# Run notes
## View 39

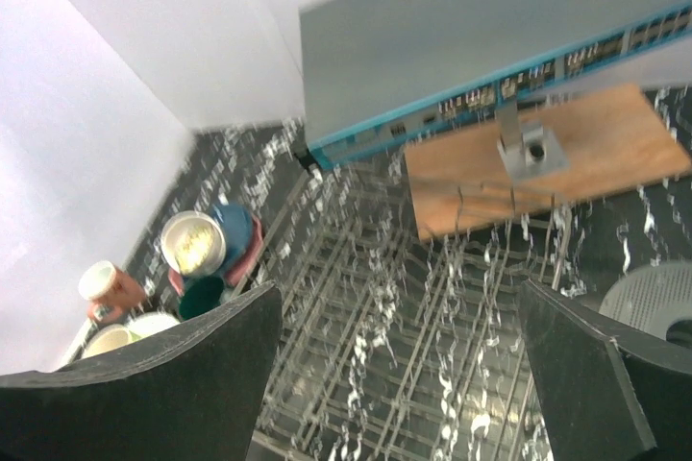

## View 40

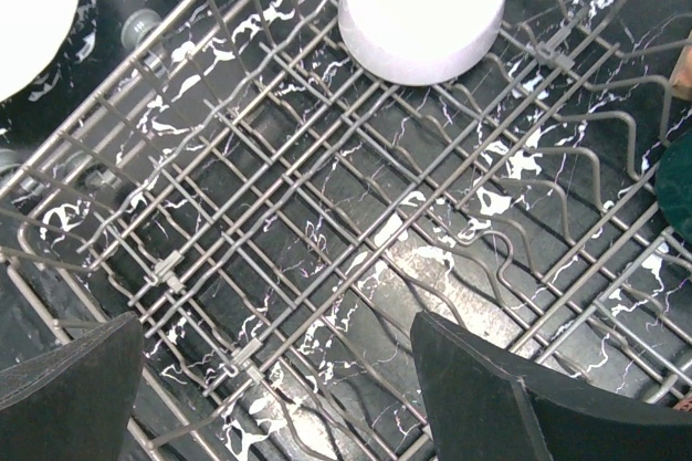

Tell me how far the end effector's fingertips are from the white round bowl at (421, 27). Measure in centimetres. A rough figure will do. 23 cm
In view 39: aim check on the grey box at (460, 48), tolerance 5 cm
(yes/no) No
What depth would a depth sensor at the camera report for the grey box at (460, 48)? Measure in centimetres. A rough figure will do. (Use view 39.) 45 cm
